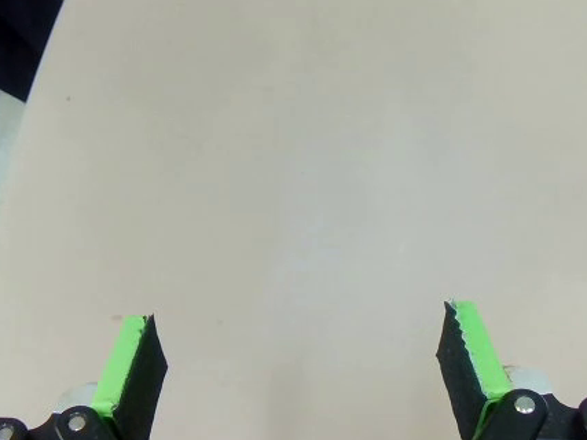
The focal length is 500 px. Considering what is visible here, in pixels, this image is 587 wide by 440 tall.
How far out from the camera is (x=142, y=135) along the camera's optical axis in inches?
17.15

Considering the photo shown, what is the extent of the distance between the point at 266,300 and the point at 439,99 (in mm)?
212

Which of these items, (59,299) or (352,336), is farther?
(59,299)

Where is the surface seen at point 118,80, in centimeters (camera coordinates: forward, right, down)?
(45.7, -17.2, -13.6)

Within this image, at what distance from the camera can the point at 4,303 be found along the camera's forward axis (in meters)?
0.42

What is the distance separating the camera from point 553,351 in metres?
0.33

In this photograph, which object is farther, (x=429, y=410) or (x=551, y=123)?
(x=551, y=123)

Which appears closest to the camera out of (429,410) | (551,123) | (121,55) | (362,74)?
(429,410)

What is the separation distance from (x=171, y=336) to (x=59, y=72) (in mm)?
306

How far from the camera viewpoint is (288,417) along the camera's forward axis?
35.4cm

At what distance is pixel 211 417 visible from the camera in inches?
14.35

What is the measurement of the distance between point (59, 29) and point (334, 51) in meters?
0.32

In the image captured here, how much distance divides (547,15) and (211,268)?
371 millimetres

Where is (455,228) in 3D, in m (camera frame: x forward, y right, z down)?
(0.362, 0.122, 0.008)

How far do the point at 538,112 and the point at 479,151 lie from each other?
0.07 m

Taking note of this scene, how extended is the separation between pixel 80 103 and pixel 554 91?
44.3cm

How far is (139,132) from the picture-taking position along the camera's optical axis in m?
0.44

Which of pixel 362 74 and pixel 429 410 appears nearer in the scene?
pixel 429 410

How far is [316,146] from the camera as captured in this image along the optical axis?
400 mm

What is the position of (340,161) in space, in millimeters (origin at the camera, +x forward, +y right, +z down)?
(393, 37, -46)

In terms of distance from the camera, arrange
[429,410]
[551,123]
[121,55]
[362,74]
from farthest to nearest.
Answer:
[121,55], [362,74], [551,123], [429,410]

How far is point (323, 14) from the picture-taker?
430mm

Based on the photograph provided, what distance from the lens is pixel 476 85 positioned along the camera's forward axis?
15.15 inches
